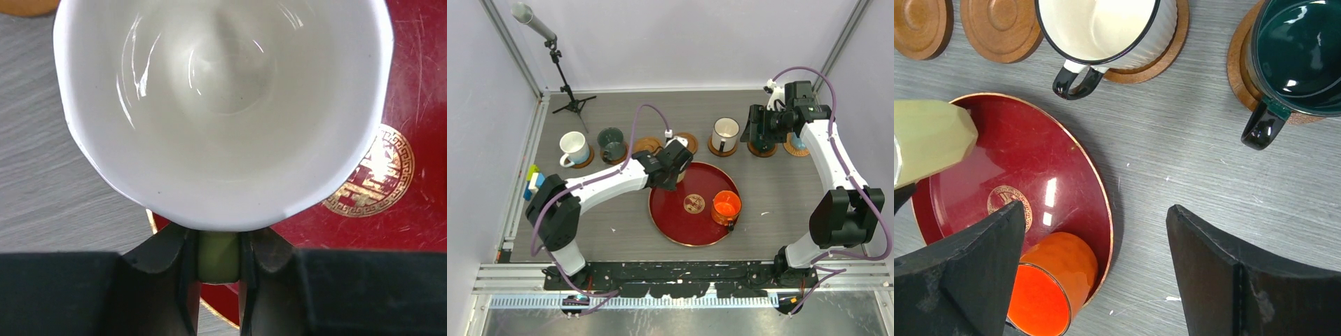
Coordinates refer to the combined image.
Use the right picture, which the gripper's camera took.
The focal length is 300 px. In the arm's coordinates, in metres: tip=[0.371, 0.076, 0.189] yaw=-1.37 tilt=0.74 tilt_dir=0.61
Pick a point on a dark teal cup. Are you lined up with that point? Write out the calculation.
Dark teal cup: pixel (1322, 52)
Spot straight below the gripper: (1156, 155)
Offset right in the image ≈ 0.131 m
Offset up in the image ≈ 0.092 m
Image right, in the arm's axes = (cos(yaw), sin(yaw)) = (cos(-1.37), sin(-1.37)) = (0.199, -0.980)
Image up, in the arm's axes = (-sin(yaw), cos(yaw)) = (0.980, 0.199)
Move = offset right · image right + offset up · image up = 0.131 · (0.199, -0.980) + 0.092 · (0.980, 0.199) = (0.116, -0.110) m
New position = tip + move = (0.371, 0.076) + (0.116, -0.110) = (0.487, -0.034) m
Length of the move = √(0.116² + (-0.110)²) = 0.160 m
Lined up (within 0.02 m)? 0.160 ≥ 0.02, so no
